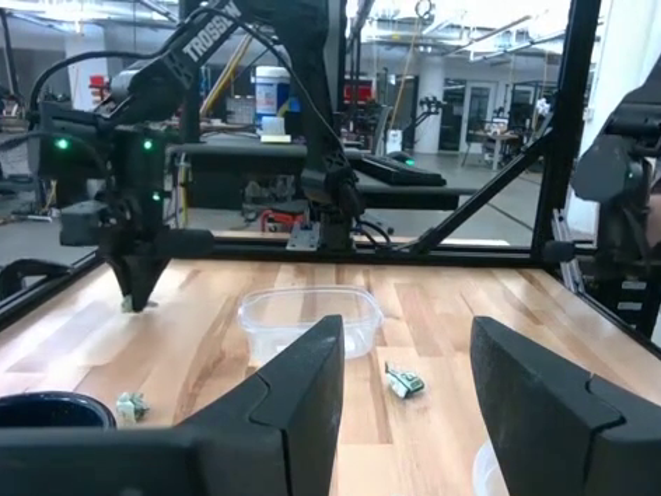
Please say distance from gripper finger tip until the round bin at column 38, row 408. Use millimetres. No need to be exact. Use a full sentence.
The round bin at column 38, row 408 sits 273 millimetres from the gripper's fingertips.
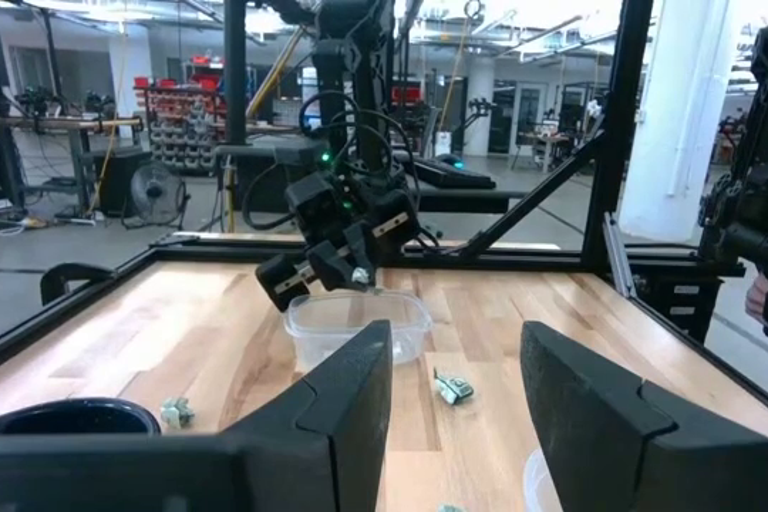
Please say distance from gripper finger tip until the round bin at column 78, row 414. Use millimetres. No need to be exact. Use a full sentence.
The round bin at column 78, row 414 sits 273 millimetres from the gripper's fingertips.
